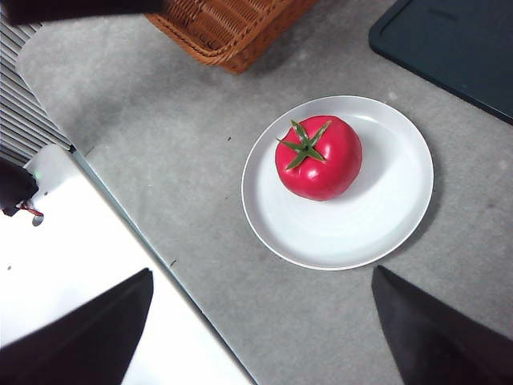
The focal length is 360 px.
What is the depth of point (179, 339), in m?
0.363
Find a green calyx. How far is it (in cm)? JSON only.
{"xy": [305, 150], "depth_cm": 31.8}
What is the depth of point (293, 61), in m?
0.447
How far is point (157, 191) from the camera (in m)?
0.442
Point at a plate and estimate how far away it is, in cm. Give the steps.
Position in the image: (346, 232)
Edges: (251, 226), (423, 139)
Span in the image = sqrt((423 - 251)^2 + (226 - 139)^2) = 193 px
Physical span ≈ 18.5 cm
Depth = focal length * physical span / span in the image = 360 * 18.5 / 193 = 34.5 cm
